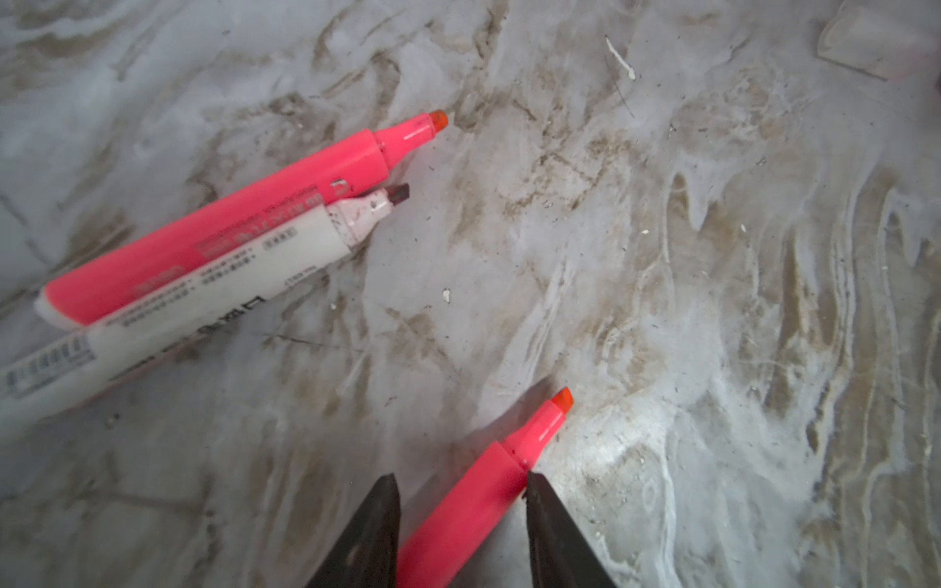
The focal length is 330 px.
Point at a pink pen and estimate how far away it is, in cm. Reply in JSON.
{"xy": [534, 432], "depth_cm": 10.0}
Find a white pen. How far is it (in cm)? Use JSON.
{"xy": [204, 284], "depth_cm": 8.8}
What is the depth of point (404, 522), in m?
0.10
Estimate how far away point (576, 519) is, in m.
0.11
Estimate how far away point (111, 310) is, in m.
0.09
